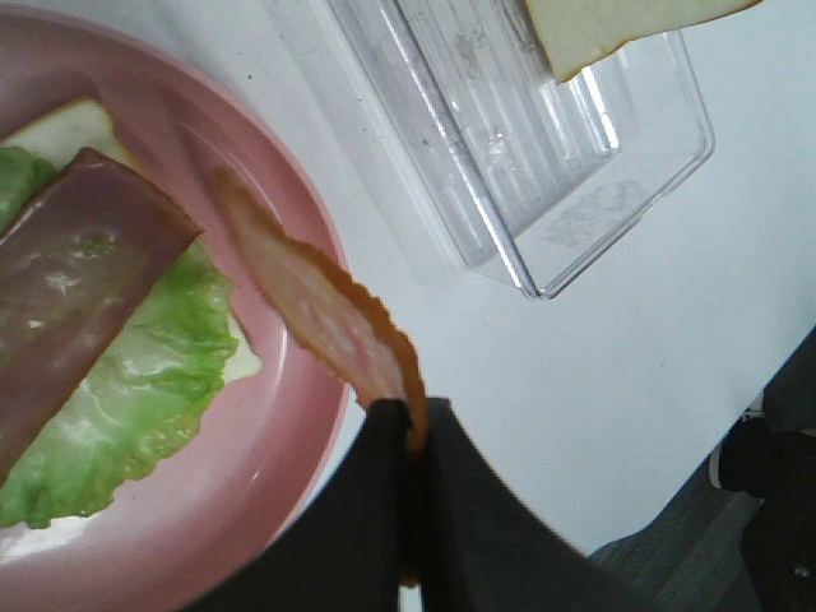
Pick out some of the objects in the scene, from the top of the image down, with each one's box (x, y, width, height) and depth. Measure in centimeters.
- clear plastic container: [330, 0, 383, 297]; 31.5 cm
- pink plate: [0, 5, 346, 607]; 23.5 cm
- white bread slice: [0, 98, 261, 284]; 19.2 cm
- green lettuce leaf: [0, 241, 238, 287]; 20.7 cm

